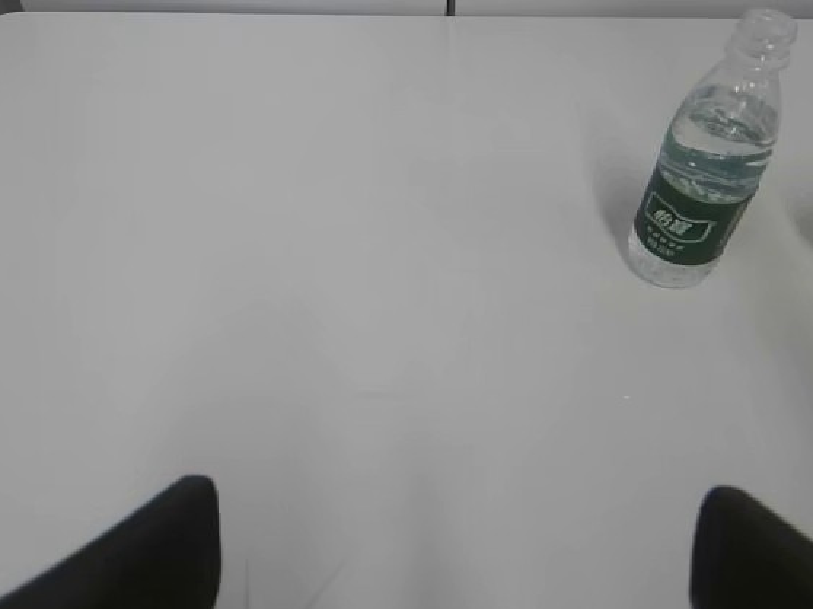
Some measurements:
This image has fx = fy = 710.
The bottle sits 12 inches from the gripper's fingertips.
